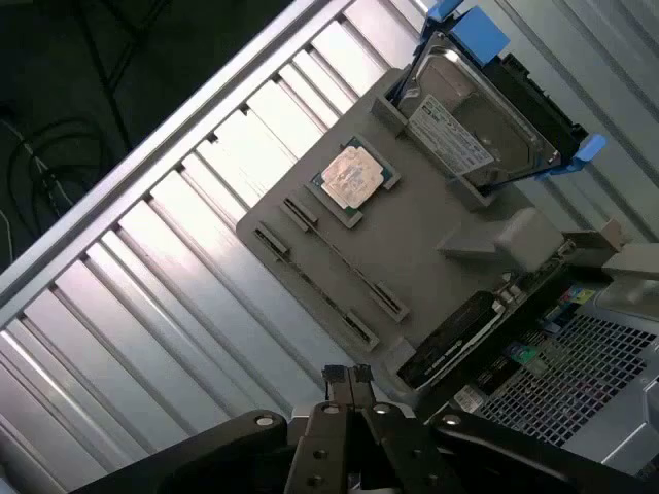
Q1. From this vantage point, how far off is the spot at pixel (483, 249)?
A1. Looks like 264 mm.

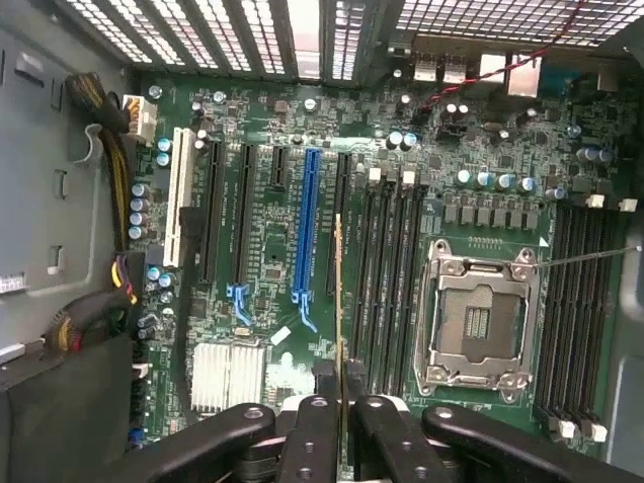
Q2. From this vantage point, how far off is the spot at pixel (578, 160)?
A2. Looks like 259 mm.

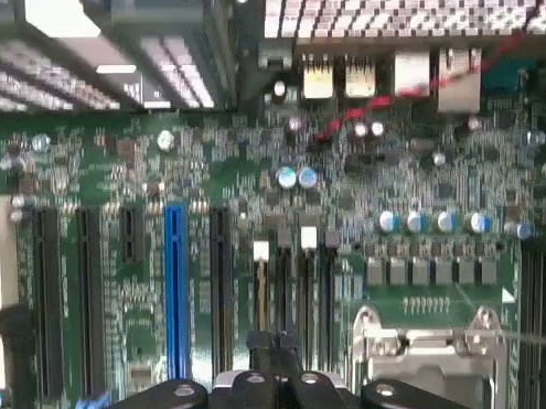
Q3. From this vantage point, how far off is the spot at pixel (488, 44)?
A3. Looks like 172 mm.

